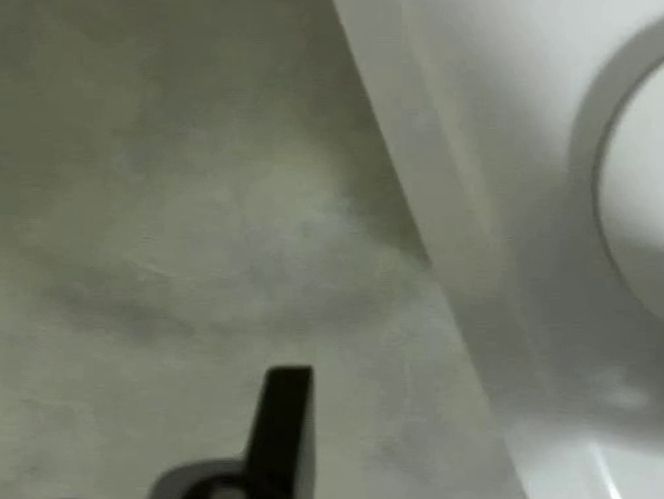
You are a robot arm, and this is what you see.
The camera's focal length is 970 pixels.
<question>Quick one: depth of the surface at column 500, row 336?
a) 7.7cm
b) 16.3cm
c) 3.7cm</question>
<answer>b</answer>
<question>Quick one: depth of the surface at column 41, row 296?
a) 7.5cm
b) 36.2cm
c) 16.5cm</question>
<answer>b</answer>
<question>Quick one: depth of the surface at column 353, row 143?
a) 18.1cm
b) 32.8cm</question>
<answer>b</answer>
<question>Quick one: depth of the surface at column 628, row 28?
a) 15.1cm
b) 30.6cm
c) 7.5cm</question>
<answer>a</answer>
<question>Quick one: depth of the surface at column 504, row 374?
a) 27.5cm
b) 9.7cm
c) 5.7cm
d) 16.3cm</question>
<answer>d</answer>
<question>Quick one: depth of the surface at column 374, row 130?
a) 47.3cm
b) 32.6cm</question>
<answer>b</answer>
